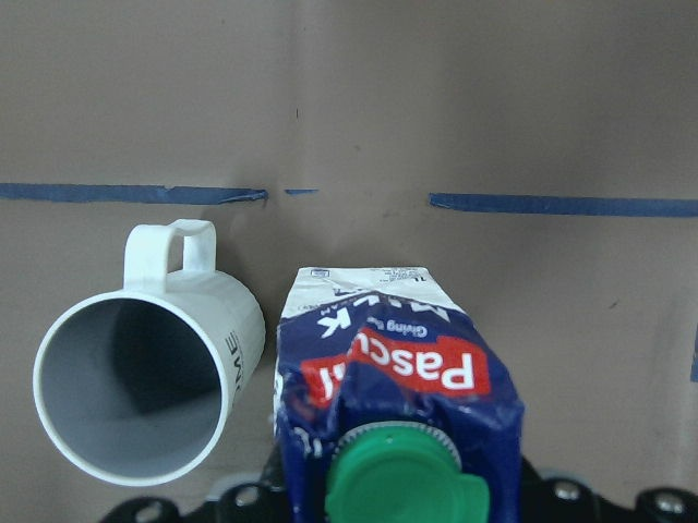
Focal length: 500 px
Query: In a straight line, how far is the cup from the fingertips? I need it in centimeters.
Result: 17.8
